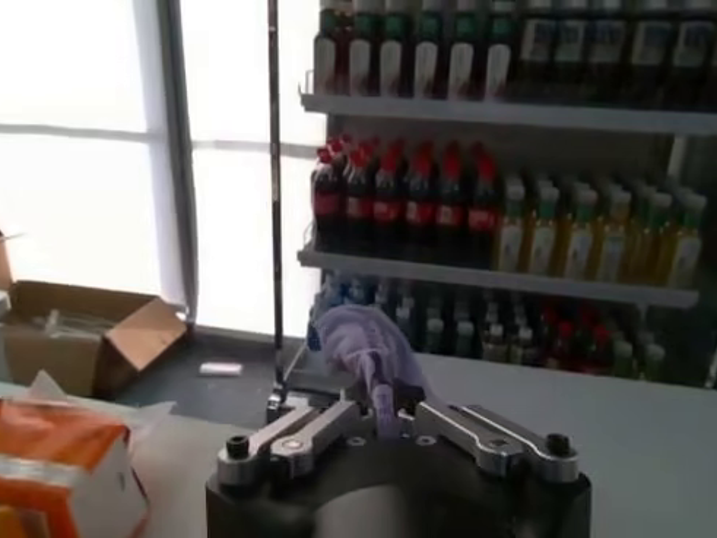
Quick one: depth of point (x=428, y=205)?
Roughly 109.9 centimetres.
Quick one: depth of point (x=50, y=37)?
Roughly 182.1 centimetres.
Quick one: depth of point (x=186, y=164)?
Roughly 184.1 centimetres.
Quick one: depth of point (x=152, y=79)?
Roughly 177.7 centimetres.
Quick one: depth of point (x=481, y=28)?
Roughly 99.8 centimetres.
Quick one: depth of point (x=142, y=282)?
Roughly 211.4 centimetres.
